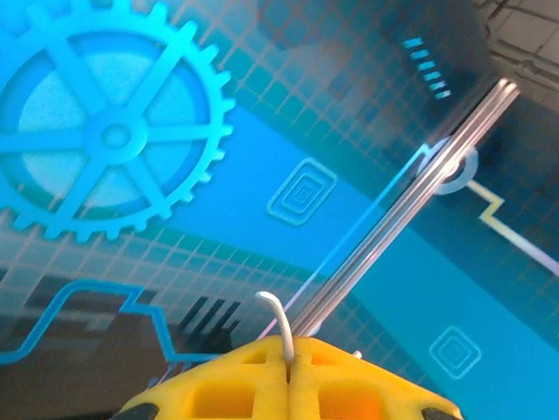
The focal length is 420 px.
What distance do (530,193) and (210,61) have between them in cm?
62.4

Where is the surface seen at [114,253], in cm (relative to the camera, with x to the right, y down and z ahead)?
(-21.5, 5.6, 55.0)

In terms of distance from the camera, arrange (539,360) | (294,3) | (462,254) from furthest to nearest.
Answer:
(462,254) → (539,360) → (294,3)

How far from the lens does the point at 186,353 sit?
0.787 m

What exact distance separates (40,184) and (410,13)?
1.714 feet

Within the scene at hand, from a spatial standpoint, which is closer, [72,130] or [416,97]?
[72,130]

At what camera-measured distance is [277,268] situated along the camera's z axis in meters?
0.789

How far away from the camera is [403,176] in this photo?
837 mm

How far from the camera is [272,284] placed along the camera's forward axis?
2.657 ft

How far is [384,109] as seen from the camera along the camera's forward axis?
682mm

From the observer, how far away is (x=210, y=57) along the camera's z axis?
46.1cm

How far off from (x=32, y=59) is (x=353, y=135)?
1.505 feet

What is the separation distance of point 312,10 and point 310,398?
505 mm

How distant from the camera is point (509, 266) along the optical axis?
74.8 centimetres

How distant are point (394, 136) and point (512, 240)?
0.943ft

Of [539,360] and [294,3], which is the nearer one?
[294,3]

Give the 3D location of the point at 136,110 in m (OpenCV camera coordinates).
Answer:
(-0.153, -0.107, 0.450)

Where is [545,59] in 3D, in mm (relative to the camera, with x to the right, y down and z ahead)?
(2173, -1225, 3373)

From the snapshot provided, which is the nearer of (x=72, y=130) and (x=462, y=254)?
(x=72, y=130)

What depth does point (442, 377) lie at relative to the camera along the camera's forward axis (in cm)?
76.8

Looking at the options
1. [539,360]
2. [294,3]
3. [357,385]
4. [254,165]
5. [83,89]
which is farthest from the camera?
[539,360]

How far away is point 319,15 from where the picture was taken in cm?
50.6

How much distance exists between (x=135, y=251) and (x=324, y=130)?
1.056ft
